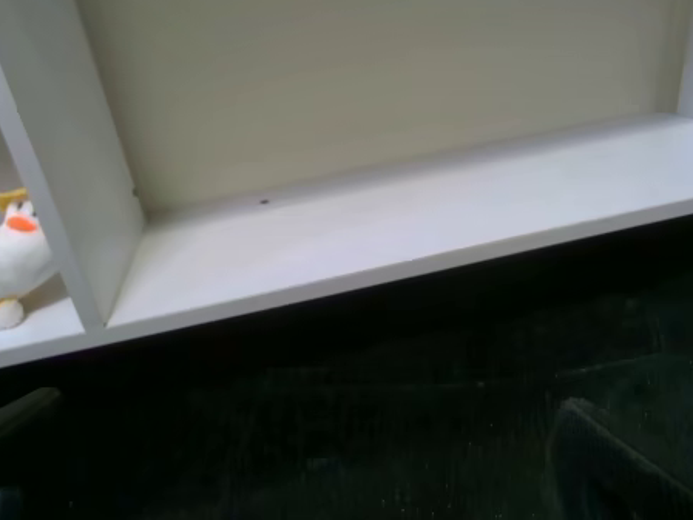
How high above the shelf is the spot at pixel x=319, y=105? 6.8 centimeters.
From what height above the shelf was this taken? 16.0 centimeters.
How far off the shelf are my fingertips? 8.9 centimeters.
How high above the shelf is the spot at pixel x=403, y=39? 11.0 centimeters.
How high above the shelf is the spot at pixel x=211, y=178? 2.1 centimeters.
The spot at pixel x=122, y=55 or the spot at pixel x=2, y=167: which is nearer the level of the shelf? The spot at pixel x=2, y=167.
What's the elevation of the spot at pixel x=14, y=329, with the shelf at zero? 0.0 centimeters.
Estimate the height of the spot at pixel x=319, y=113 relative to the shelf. 6.2 centimeters.
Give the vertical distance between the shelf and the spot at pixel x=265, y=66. 11.0 centimeters.
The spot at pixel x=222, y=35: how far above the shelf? 14.0 centimeters.
